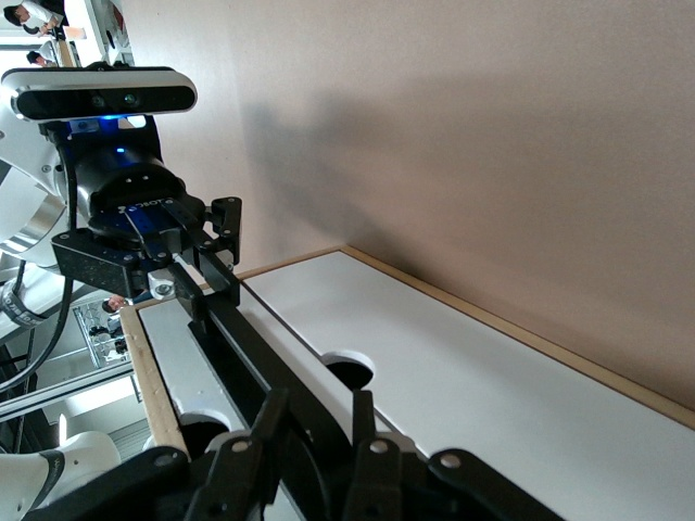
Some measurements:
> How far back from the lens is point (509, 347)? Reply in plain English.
Point (509, 347) sits 8.8 inches from the camera.
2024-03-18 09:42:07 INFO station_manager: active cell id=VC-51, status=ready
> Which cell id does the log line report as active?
The active cell id is VC-51.
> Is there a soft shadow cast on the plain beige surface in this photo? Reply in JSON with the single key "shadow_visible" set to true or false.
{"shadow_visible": true}
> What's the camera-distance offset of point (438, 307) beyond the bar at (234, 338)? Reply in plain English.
The difference in camera distance, point (438, 307) minus the bar at (234, 338), is 2.9 inches.
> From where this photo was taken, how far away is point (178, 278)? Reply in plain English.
The picture puts point (178, 278) at a depth of 10.5 inches.
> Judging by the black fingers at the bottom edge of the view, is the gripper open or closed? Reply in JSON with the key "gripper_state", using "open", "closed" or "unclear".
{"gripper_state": "unclear"}
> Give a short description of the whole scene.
A white robot arm with a black gripper and a silver camera mounted on it reaches in from the left, over white panels with wood-coloured edges and round holes. A plain beige surface fills much of the right side. People can be seen in the background on the left, and the view appears to be turned sideways.
